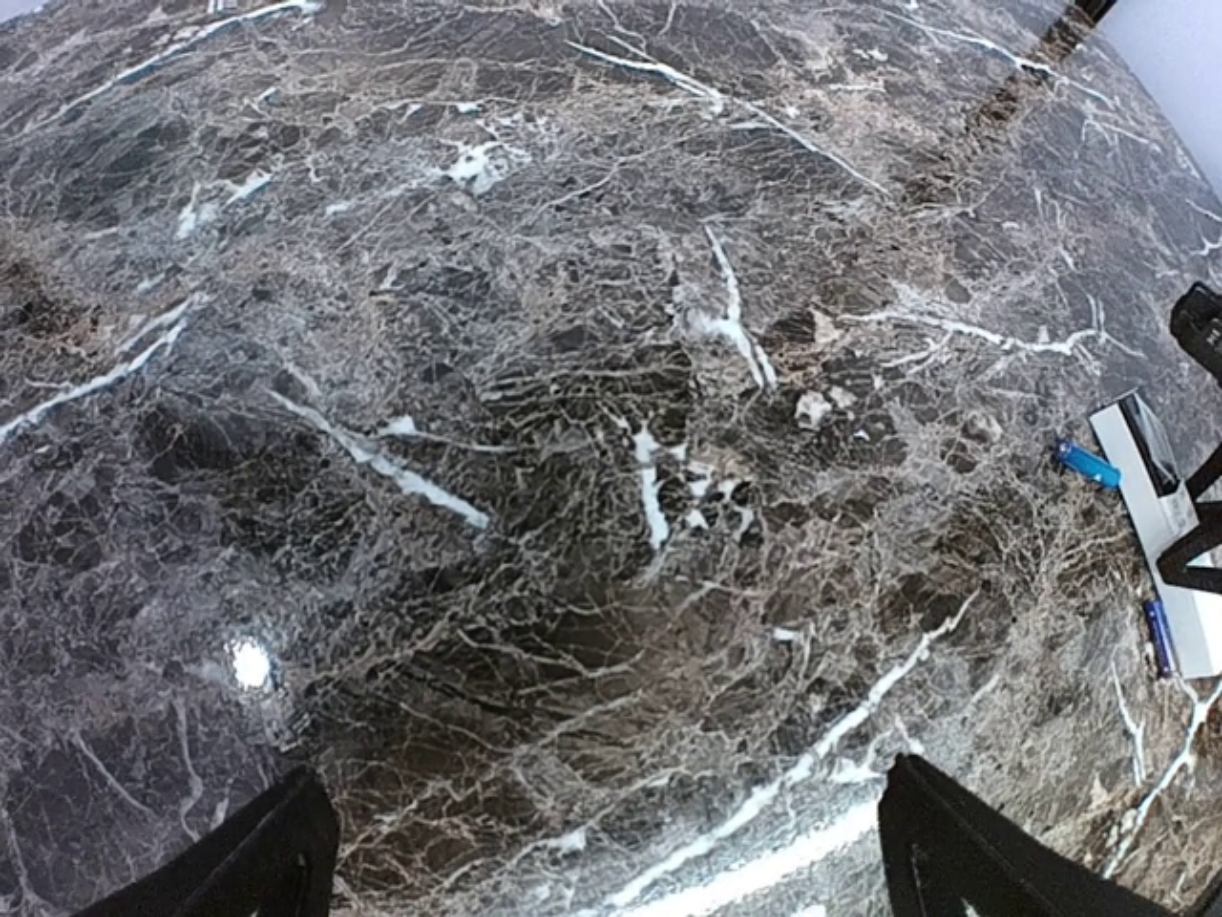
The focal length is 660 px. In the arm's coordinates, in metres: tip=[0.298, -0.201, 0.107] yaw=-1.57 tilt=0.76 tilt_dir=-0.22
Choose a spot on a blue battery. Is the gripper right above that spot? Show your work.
Blue battery: pixel (1072, 453)
Where the gripper would land: (542, 745)
Error right in the image ≈ 0.238 m
Error up in the image ≈ 0.101 m
Image right, in the arm's axes = (cos(yaw), sin(yaw)) = (cos(-1.57), sin(-1.57)) = (0.001, -1.000)
Image up, in the arm's axes = (-sin(yaw), cos(yaw)) = (1.000, 0.001)
Move = error right · image right + error up · image up = 0.238 · (0.001, -1.000) + 0.101 · (1.000, 0.001) = (0.101, -0.238) m
Target = tip + move = (0.298, -0.201) + (0.101, -0.238) = (0.399, -0.439) m
Distance to move = √(0.101² + (-0.238)²) = 0.259 m
Lined up (within 0.02 m)? 0.259 ≥ 0.02, so no
